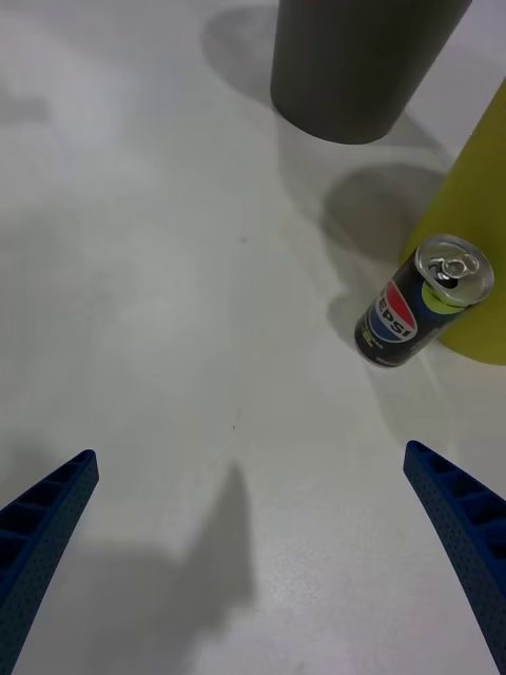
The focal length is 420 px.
How long is the can please, in centimeters?
=> 11.1 cm
Tell me how wide the can is. Answer in centimeters.
=> 4.9 cm
